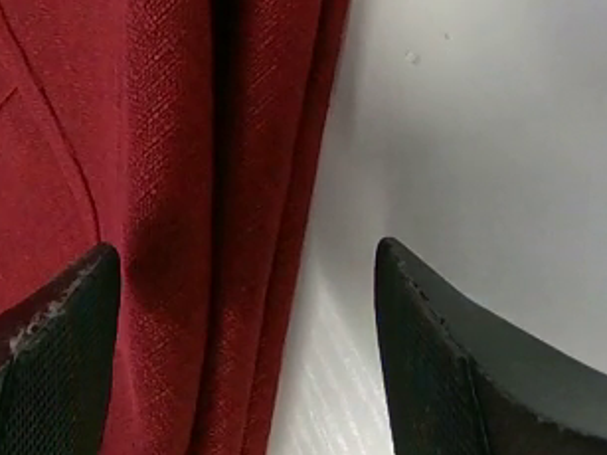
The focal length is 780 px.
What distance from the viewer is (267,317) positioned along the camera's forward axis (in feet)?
0.562

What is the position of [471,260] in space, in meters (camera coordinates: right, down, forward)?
(0.031, 0.006, 0.147)

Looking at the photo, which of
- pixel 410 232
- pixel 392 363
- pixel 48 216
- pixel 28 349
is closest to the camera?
pixel 28 349

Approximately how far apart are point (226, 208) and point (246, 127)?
18 mm

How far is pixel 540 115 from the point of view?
13.4 cm

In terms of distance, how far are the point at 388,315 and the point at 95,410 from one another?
0.168ft

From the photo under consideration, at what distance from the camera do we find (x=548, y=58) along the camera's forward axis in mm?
131

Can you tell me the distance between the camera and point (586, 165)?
13.1 cm

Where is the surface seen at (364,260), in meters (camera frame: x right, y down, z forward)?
(0.012, 0.006, 0.161)

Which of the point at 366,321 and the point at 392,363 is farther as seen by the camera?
the point at 366,321

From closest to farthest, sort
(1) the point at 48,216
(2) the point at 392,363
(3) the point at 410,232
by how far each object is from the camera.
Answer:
(2) the point at 392,363, (3) the point at 410,232, (1) the point at 48,216

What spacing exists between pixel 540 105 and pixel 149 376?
3.67 inches

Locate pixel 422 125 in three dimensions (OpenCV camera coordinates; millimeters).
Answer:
(22, -19, 148)

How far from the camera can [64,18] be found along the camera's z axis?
206 millimetres

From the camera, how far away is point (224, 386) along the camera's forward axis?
0.171 metres

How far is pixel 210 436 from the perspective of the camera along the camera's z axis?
0.575 ft

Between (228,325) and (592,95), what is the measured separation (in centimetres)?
8.5

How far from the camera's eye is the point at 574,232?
134 mm

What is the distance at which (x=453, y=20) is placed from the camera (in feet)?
0.459

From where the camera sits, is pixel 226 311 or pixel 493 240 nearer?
pixel 493 240

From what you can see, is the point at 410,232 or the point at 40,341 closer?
the point at 40,341

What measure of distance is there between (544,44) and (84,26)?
0.122 metres

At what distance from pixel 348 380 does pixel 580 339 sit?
2.01 inches
